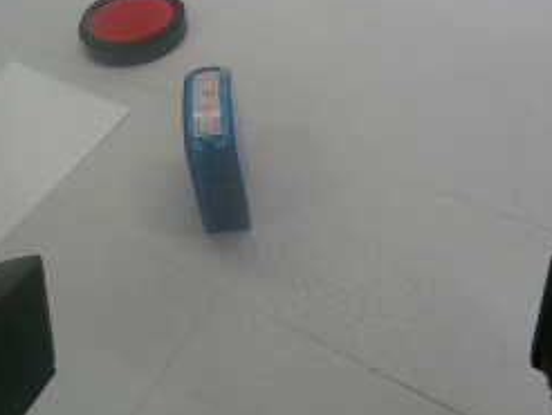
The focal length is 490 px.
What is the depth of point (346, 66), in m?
0.279
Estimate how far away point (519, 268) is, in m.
0.198
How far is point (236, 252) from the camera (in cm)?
21.8
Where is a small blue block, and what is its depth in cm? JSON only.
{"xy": [216, 149], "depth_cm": 18.3}
